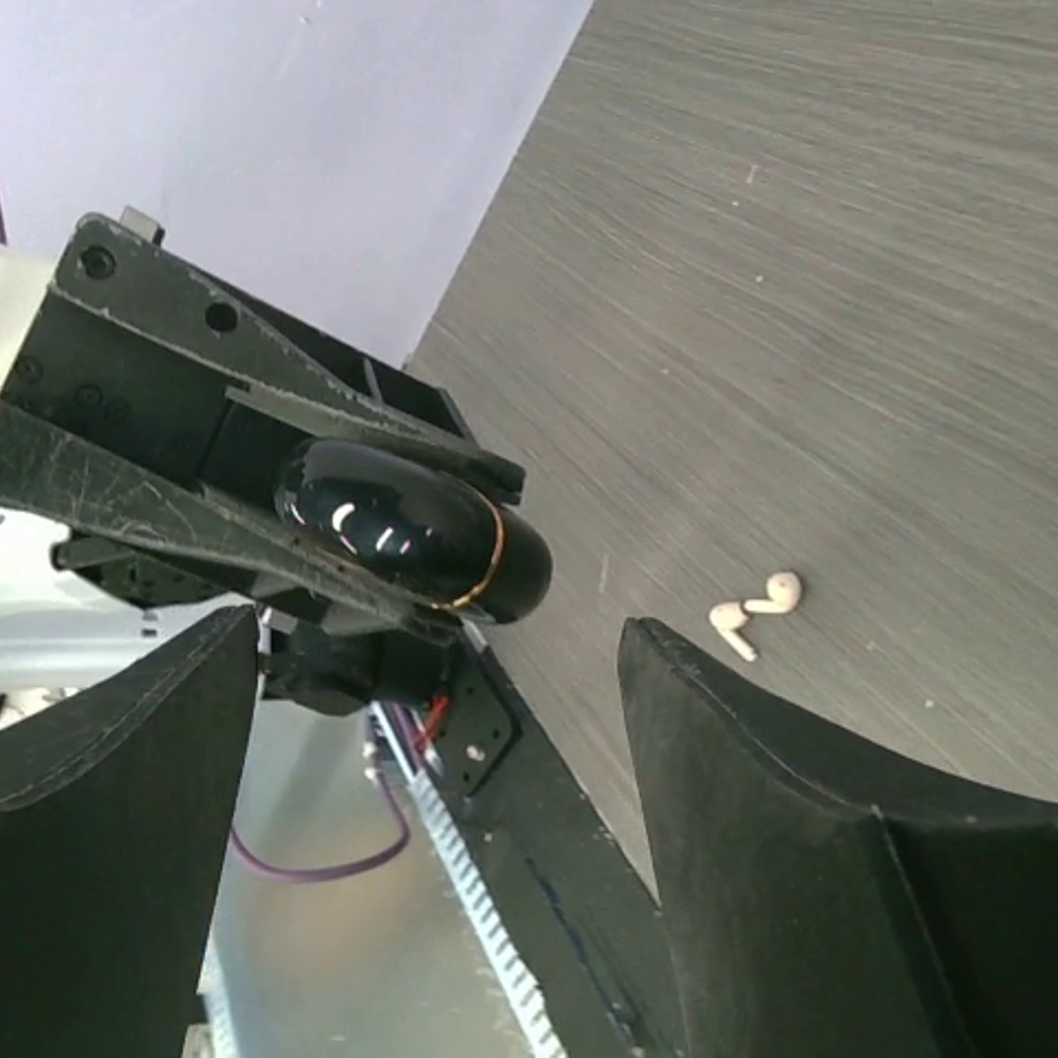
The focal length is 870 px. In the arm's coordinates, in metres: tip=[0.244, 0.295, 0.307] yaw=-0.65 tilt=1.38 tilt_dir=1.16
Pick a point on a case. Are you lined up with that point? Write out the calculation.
Case: pixel (404, 530)
Going straight down, the gripper lands at: (1051, 766)
Gap right in the picture ≈ 0.004 m
Gap up in the picture ≈ 0.014 m
Picture right, in the arm's axes = (cos(yaw), sin(yaw)) = (cos(-0.65), sin(-0.65)) = (0.796, -0.605)
Picture up, in the arm's axes = (-sin(yaw), cos(yaw)) = (0.605, 0.796)
Move = gap right · picture right + gap up · picture up = 0.004 · (0.796, -0.605) + 0.014 · (0.605, 0.796) = (0.012, 0.009) m
Target = tip + move = (0.244, 0.295) + (0.012, 0.009) = (0.256, 0.304) m
Distance to move = √(0.012² + 0.009²) = 0.015 m
Lined up (within 0.02 m)? 0.015 < 0.02, so yes
